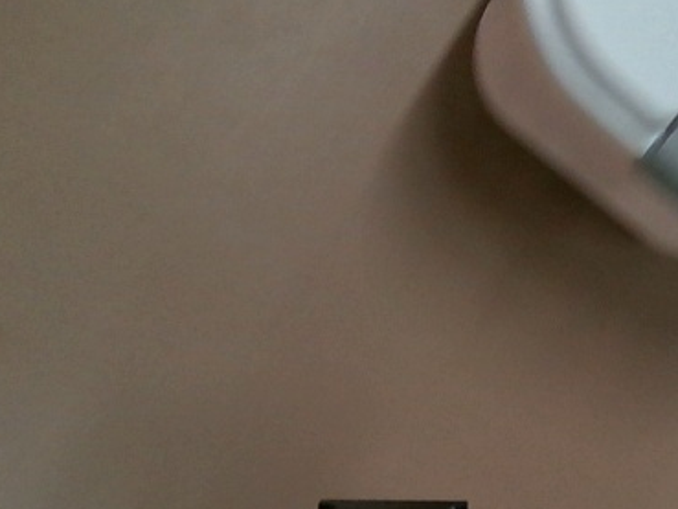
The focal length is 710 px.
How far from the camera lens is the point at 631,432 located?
407mm

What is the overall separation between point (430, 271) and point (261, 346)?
0.326 ft

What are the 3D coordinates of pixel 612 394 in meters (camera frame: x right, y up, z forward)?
(0.164, -0.083, 0.406)

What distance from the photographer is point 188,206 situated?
37.4 centimetres

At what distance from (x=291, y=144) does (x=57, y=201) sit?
11.5 centimetres

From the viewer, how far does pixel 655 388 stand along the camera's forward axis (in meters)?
0.409

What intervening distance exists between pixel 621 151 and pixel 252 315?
0.204 m

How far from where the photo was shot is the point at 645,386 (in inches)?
16.09

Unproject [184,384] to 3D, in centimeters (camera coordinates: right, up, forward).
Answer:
(-7.8, -6.7, 37.3)

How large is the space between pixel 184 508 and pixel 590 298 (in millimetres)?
253

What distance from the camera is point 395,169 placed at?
388 millimetres

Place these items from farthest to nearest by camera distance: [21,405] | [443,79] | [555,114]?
[443,79]
[21,405]
[555,114]

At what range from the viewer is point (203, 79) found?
1.232 ft

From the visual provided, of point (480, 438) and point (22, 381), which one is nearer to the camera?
point (22, 381)

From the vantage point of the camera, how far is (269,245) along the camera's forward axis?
1.244 ft

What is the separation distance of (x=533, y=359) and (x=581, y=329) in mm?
34

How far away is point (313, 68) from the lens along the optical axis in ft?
1.256

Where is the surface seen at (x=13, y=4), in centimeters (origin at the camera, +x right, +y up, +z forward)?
(-14.9, 11.4, 36.5)

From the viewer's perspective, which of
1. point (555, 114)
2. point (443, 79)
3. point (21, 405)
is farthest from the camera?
point (443, 79)

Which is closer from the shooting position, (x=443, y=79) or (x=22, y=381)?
(x=22, y=381)

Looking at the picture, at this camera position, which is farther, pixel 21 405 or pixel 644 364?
pixel 644 364

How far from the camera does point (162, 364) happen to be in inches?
14.62

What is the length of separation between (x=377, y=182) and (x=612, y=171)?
13.3 cm
